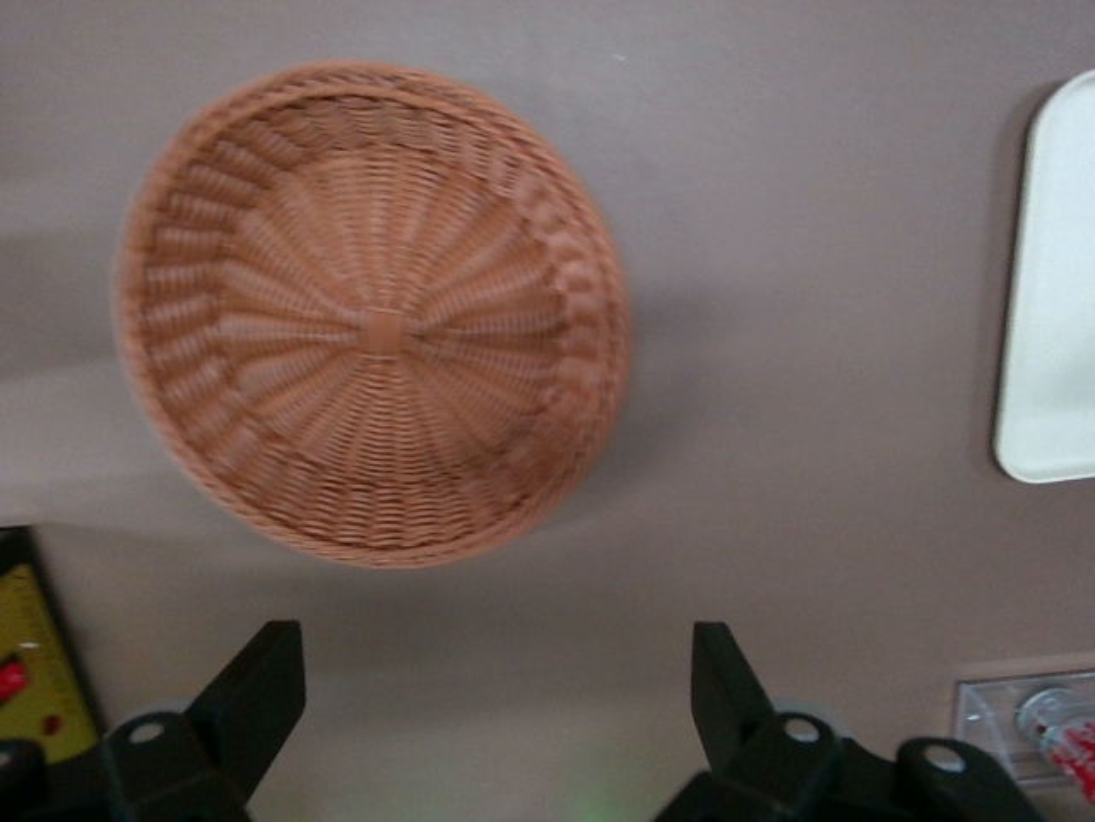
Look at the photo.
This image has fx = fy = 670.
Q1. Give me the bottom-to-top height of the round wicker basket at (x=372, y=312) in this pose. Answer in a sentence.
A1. It's 0.055 m tall.

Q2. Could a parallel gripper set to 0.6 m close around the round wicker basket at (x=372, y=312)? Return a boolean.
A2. True

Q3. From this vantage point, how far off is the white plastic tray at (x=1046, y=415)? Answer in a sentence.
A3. The depth is 0.455 m.

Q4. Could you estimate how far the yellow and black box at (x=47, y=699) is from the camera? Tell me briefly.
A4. 0.472 m from the camera.

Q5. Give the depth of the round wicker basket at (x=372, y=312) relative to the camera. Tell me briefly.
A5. 0.417 m from the camera.

